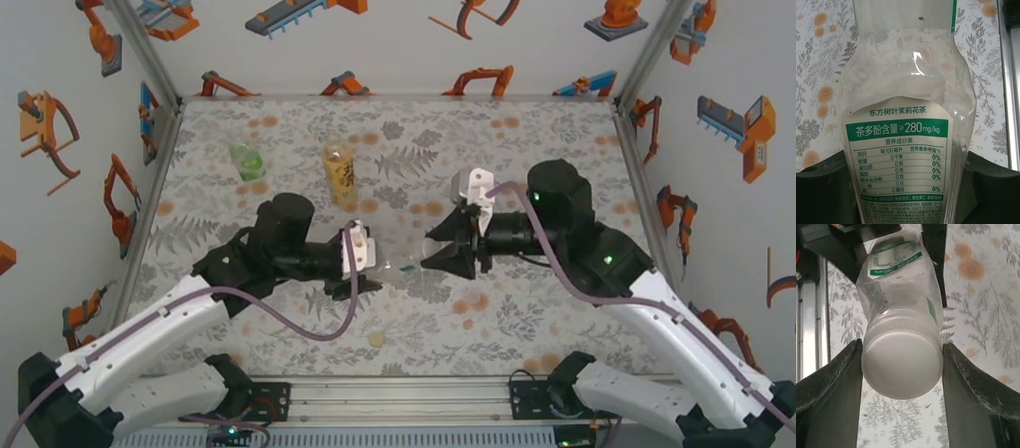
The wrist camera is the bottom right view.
Question: What's the camera depth reading for the spot at pixel (807, 252)?
Answer: about 52.1 centimeters

Question: What's the camera depth reading for the white cap located at (900, 370)?
Answer: about 14.1 centimeters

Question: What's the camera depth reading for the spot at pixel (953, 287)?
Answer: about 50.6 centimeters

Question: What's the camera depth reading for the spot at pixel (1003, 408)?
Answer: about 7.0 centimeters

Question: What's the camera depth reading for the spot at pixel (930, 377)?
Answer: about 14.3 centimeters

